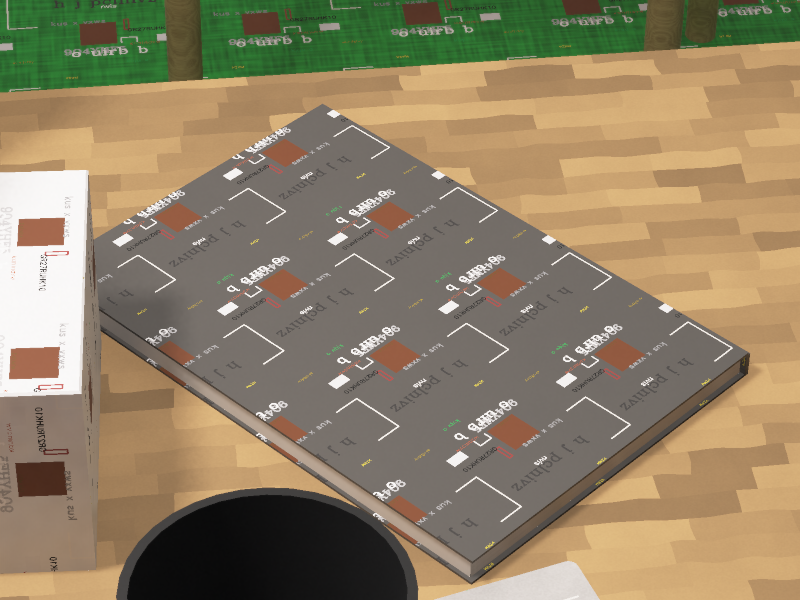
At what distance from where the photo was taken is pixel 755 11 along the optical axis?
8.487 feet

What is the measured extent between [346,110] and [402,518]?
0.238 meters

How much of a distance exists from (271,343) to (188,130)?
14.5 centimetres

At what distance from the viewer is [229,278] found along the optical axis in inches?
39.52

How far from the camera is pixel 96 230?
104.2 cm

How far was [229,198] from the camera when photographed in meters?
1.040

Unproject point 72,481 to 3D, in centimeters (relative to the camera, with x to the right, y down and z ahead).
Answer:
(-10.4, 5.8, 87.8)

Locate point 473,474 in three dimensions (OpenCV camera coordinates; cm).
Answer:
(2.5, 5.8, 92.7)

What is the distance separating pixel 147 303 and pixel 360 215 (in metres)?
0.092

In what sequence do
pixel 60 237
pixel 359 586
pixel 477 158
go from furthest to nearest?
pixel 477 158 > pixel 60 237 > pixel 359 586

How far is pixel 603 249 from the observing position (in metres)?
1.036

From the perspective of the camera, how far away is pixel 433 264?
101.1 centimetres

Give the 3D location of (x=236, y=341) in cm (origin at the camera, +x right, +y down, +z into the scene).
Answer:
(-5.8, 1.5, 97.7)

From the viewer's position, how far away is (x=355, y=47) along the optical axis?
253.4 centimetres

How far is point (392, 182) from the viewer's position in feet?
3.440

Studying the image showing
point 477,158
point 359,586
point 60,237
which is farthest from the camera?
point 477,158

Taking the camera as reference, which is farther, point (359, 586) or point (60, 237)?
point (60, 237)

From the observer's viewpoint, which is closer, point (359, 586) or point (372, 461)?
point (359, 586)

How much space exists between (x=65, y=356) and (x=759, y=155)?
0.335 meters

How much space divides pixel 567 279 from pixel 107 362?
0.553 feet

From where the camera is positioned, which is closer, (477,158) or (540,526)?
(540,526)

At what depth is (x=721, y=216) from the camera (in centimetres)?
105.3

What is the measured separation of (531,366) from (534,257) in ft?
0.198
